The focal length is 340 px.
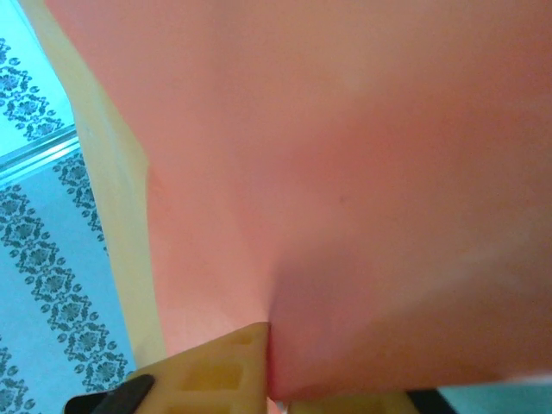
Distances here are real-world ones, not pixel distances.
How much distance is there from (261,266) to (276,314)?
0.016 meters

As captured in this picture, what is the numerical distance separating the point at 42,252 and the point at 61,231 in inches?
1.88

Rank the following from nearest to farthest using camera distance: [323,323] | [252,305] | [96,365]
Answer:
[323,323], [252,305], [96,365]

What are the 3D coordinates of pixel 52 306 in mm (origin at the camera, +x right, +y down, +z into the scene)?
(-390, 167, 584)

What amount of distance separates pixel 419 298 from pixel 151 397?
0.055m

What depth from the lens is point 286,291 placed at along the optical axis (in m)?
0.096

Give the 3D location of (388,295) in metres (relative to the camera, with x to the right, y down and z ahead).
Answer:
(0.025, 0.019, 0.075)

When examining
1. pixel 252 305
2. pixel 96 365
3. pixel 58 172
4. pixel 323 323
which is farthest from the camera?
pixel 58 172

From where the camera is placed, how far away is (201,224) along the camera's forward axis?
0.131 meters

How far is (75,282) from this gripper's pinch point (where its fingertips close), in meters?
0.633

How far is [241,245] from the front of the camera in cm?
11.5

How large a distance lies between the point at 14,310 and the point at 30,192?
0.224 metres

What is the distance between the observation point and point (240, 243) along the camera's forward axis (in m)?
0.116

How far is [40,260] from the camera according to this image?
2.007 ft

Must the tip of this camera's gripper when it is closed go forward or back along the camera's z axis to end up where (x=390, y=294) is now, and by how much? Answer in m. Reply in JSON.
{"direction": "back", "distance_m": 0.019}

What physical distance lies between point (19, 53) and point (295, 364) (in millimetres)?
661

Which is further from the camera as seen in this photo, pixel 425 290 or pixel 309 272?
pixel 309 272

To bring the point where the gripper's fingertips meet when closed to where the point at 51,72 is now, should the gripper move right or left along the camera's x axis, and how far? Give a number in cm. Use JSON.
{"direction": "left", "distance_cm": 38.3}

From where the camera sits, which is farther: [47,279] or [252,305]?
[47,279]

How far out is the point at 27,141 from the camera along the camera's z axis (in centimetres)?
64.9

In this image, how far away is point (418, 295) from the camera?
7.1 centimetres

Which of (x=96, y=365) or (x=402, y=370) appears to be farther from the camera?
(x=96, y=365)

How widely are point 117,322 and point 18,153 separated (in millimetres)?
385

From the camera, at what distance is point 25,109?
1.955 ft

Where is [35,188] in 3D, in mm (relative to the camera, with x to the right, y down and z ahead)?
(-475, -44, 663)

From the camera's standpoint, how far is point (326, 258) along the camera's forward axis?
0.087 metres

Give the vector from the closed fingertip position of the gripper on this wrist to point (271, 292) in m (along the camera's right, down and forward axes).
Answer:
(-0.002, -0.011, 0.008)
